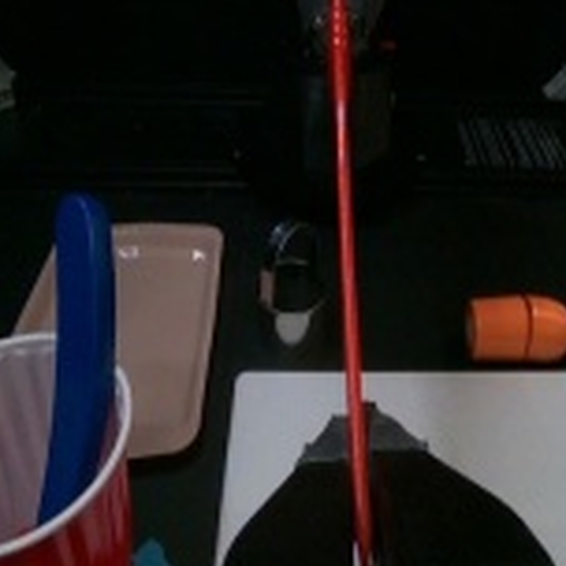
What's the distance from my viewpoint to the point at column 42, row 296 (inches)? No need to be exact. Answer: 20 in
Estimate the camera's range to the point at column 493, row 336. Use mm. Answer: 430 mm
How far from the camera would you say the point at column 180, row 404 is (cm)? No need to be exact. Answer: 42 cm
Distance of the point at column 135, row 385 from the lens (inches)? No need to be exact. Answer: 17 in
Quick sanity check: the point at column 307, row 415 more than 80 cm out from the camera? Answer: no
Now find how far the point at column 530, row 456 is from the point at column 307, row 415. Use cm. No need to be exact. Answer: 16 cm
